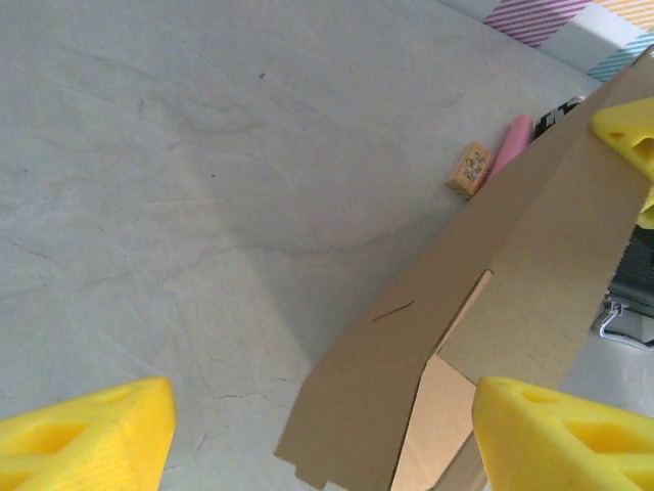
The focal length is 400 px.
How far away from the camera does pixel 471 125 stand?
0.458 m

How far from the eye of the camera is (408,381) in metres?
0.144

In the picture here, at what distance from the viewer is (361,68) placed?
421mm

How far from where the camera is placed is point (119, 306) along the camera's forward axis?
296 mm

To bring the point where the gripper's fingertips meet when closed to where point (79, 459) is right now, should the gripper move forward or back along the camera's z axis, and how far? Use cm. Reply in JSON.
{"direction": "back", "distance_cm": 3.3}

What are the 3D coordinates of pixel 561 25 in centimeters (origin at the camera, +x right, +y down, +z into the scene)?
(29.8, -27.5, 49.3)

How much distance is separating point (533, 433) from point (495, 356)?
7.9 centimetres

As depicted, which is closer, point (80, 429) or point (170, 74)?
point (80, 429)

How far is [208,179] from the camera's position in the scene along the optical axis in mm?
340

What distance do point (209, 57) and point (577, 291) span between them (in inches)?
13.63

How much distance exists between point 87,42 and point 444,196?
1.168 ft

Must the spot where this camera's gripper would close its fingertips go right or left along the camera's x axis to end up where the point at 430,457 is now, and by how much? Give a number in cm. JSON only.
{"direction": "right", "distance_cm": 3.6}

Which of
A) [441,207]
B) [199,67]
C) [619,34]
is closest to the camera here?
[199,67]

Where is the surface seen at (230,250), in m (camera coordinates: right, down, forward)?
(-0.075, 0.003, 0.334)

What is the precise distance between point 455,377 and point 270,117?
0.987 ft

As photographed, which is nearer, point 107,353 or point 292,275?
point 107,353

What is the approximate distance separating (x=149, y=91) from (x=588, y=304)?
0.346m

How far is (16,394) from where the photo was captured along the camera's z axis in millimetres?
264

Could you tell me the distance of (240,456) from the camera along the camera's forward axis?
11.92 inches

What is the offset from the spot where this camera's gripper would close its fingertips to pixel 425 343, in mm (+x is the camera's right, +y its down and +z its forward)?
(39, 1, 58)

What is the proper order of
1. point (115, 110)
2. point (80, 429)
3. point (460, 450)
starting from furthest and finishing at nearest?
point (115, 110)
point (460, 450)
point (80, 429)

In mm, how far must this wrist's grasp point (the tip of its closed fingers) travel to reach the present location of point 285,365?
246

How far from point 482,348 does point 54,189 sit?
311 millimetres

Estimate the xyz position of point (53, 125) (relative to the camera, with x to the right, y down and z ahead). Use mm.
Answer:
(-207, -94, 307)

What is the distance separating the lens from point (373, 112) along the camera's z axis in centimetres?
41.4

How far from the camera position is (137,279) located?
304 mm
